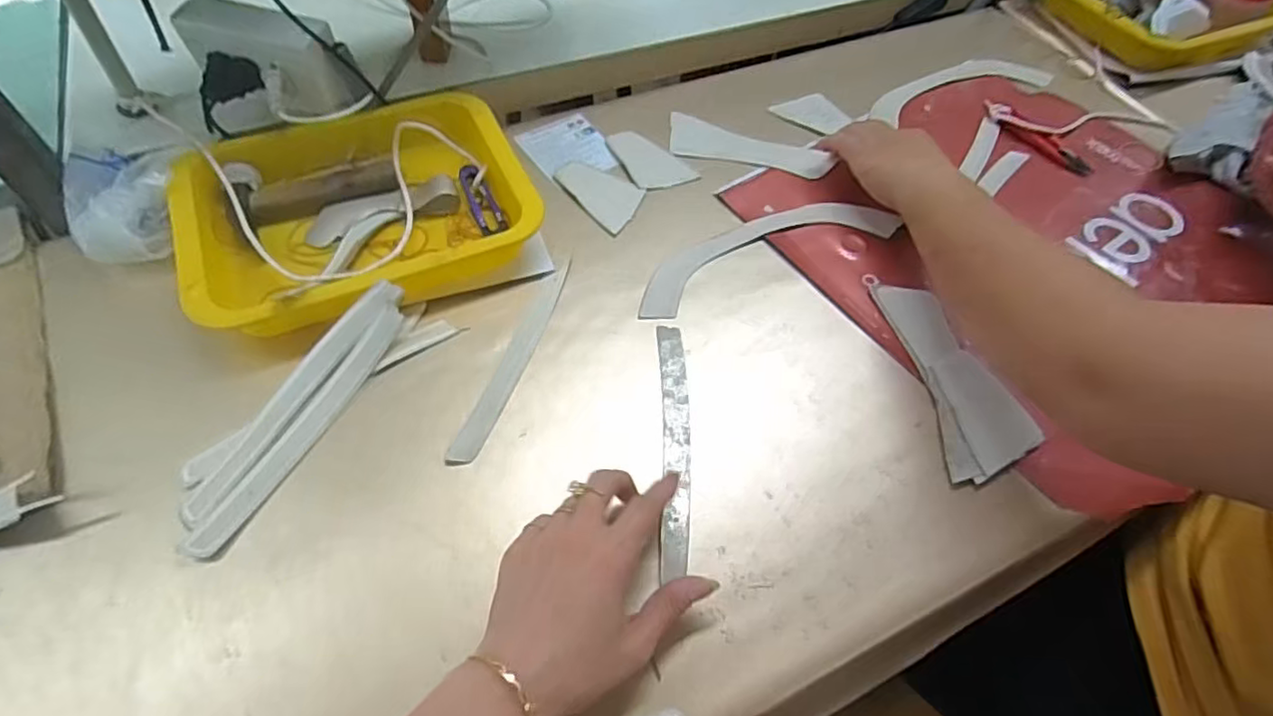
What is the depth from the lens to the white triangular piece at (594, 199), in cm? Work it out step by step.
Opposite edges: (564, 165), (631, 220)
Real size parallel to the image plane ≈ 7.7 cm
Apparent size = √((631 − 564)² + (220 − 165)²) = 87 px
Focal length ≈ 630 px
Depth = focal length × real size ÷ apparent size = 630 × 7.7 ÷ 87 = 55.8 cm
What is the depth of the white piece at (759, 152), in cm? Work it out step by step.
Opposite edges: (670, 131), (826, 173)
Real size parallel to the image plane ≈ 15.4 cm
Apparent size = √((826 − 670)² + (173 − 131)²) = 162 px
Depth = focal length × real size ÷ apparent size = 630 × 15.4 ÷ 162 = 59.9 cm
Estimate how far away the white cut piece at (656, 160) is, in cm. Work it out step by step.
Opposite edges: (607, 136), (686, 183)
Real size parallel to the image plane ≈ 8.5 cm
Apparent size = √((686 − 607)² + (183 − 136)²) = 92 px
Depth = focal length × real size ÷ apparent size = 630 × 8.5 ÷ 92 = 58.2 cm
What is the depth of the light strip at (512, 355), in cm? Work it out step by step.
Opposite edges: (570, 261), (455, 465)
Real size parallel to the image plane ≈ 17.2 cm
Apparent size = √((570 − 455)² + (465 − 261)²) = 234 px
Depth = focal length × real size ÷ apparent size = 630 × 17.2 ÷ 234 = 46.3 cm
